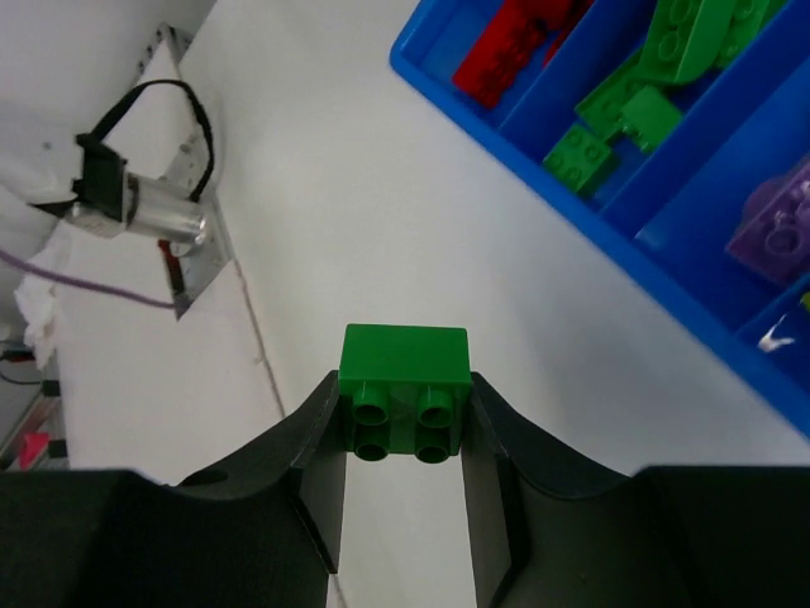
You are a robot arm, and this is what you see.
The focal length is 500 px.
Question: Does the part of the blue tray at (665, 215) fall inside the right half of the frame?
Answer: yes

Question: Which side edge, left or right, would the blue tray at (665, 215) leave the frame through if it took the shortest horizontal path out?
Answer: right

